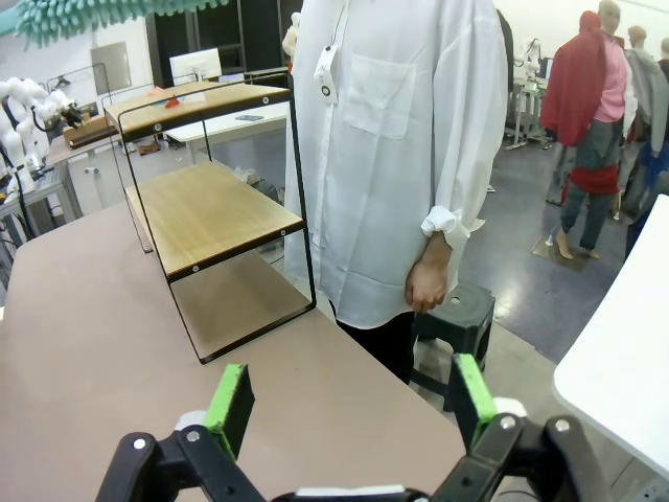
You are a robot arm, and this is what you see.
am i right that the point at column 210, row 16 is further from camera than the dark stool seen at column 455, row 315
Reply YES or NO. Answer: YES
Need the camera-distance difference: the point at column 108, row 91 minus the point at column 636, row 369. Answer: 4.06 metres farther.
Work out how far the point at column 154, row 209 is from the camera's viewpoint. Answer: That's 0.60 metres.
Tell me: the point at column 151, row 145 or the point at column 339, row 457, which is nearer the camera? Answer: The nearer one is the point at column 339, row 457.
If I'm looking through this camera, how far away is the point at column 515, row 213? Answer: It's 2.67 metres away.
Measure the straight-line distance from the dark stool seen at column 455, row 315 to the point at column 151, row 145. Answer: Just about 5.16 metres.
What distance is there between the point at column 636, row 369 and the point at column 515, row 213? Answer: Best guess: 2.48 metres.
